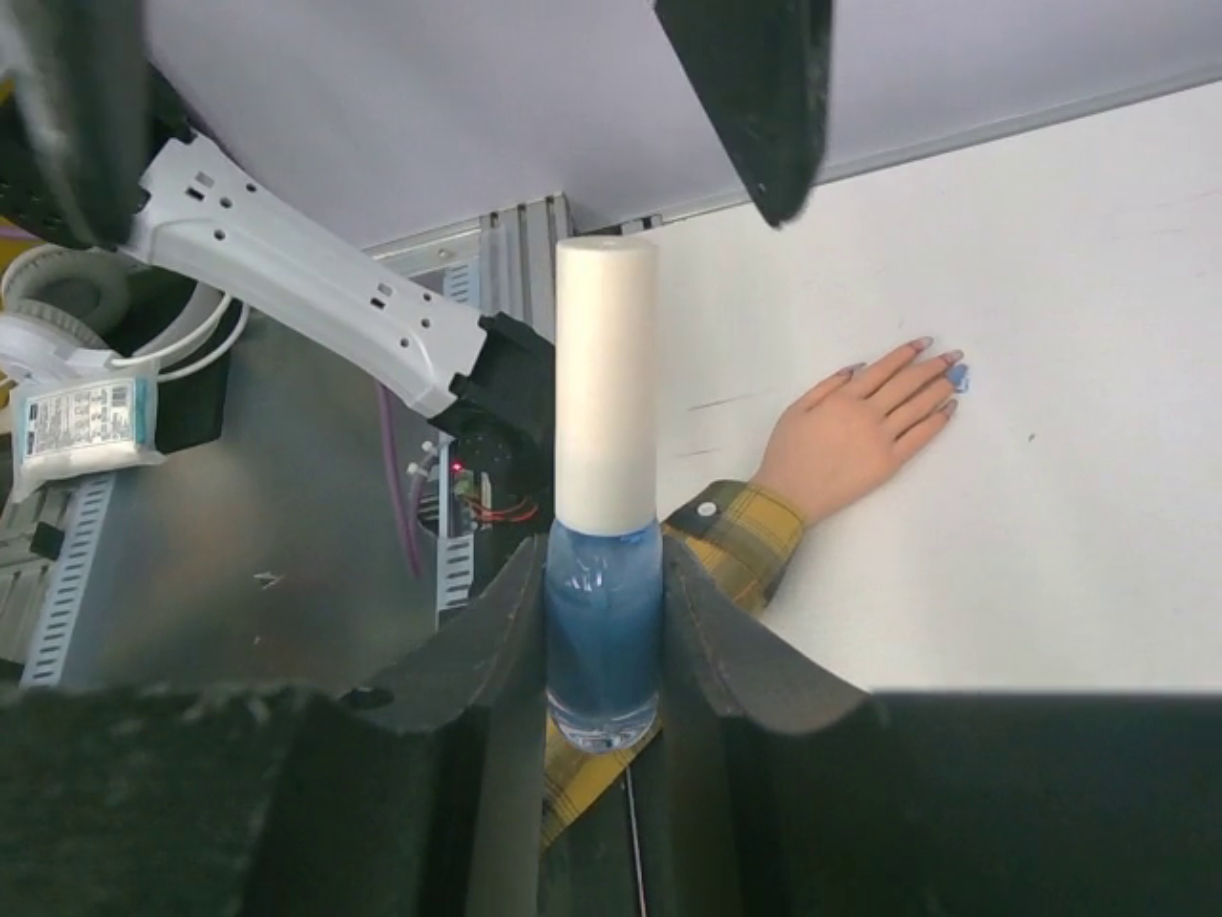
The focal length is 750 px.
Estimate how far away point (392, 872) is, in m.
0.05
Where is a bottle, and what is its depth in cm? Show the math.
Pixel: (604, 549)
Edge pixels: (556, 494), (653, 494)
Apparent span = 653 - 556 = 97 px
Physical span ≈ 1.6 cm
Depth = focal length * physical span / apparent span = 750 * 1.6 / 97 = 12.4 cm
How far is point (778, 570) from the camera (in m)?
0.47
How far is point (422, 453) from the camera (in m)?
0.62
